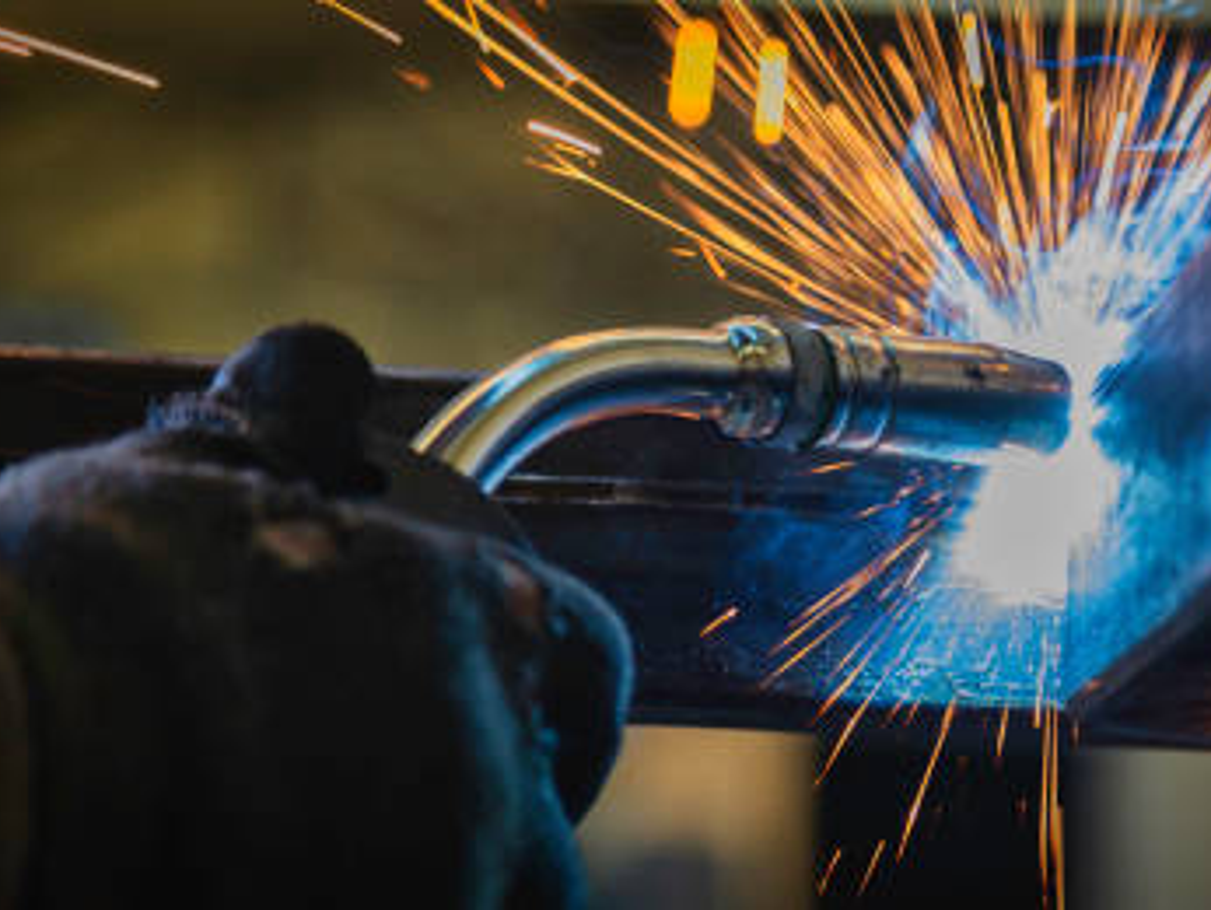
The photo places the torch nozzle at [761, 397] at a depth of 54.9cm.
